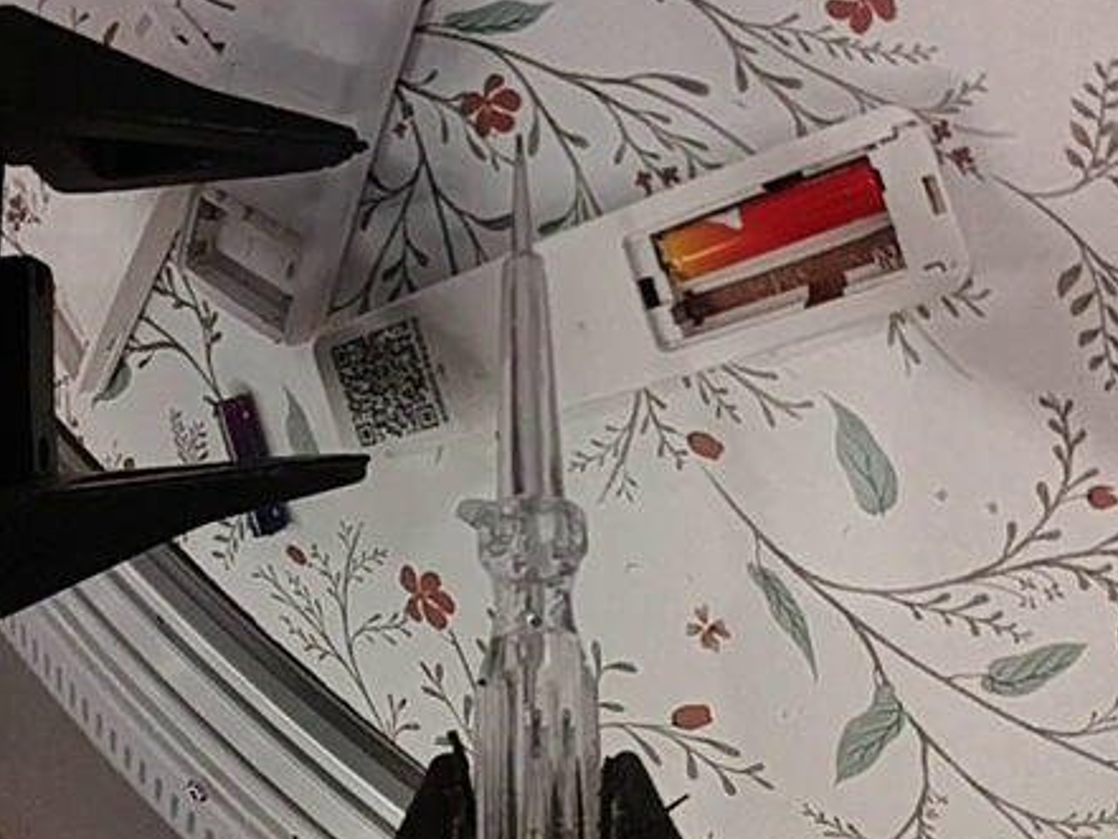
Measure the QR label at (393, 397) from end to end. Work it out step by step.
Actual span ≈ 2.5 cm
Endpoints: (372, 332), (405, 434)
Span in the image = √((405 − 372)² + (434 − 332)²) = 107 px
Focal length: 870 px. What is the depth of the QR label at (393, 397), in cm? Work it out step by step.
Depth = focal length × actual span ÷ span in the image = 870 × 2.5 ÷ 107 = 20.3 cm
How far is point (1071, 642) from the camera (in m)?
0.15
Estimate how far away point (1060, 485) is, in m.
0.15
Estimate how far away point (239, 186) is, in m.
0.23
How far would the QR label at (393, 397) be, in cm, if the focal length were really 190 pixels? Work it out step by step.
Depth = focal length × actual span ÷ span in the image = 190 × 2.5 ÷ 107 = 4.4 cm
